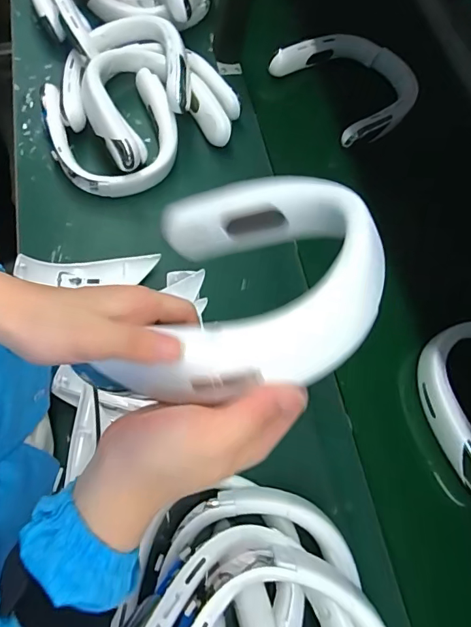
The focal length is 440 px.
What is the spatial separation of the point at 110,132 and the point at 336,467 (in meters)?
0.51

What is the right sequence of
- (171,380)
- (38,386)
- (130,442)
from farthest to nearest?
(38,386), (171,380), (130,442)

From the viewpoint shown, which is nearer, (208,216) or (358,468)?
(208,216)

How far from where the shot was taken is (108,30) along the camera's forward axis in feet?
2.10

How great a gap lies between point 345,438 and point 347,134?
0.45m

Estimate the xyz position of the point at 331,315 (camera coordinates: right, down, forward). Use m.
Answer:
(0.051, -0.002, 0.249)

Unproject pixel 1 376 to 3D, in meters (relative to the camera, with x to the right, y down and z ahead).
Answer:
(-0.203, 0.052, 0.372)

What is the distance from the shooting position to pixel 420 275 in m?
0.87

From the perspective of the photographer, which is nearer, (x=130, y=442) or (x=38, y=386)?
(x=130, y=442)

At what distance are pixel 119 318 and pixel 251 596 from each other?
32.8 cm

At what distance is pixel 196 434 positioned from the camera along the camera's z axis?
0.23 meters

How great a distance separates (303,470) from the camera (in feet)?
1.82

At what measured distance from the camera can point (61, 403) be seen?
0.50 m

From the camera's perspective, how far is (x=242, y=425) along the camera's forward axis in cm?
23.3

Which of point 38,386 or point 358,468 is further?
point 358,468

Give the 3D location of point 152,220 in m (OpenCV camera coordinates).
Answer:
(-0.118, -0.134, 0.594)

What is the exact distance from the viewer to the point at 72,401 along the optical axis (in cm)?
51.3

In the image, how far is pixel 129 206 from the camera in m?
0.61

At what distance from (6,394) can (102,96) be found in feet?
1.36

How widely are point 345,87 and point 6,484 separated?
78.3 centimetres

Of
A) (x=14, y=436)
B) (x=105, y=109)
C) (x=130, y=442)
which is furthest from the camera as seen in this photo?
(x=105, y=109)

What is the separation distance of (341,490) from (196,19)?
77.9cm

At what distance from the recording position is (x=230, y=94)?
63.2 centimetres
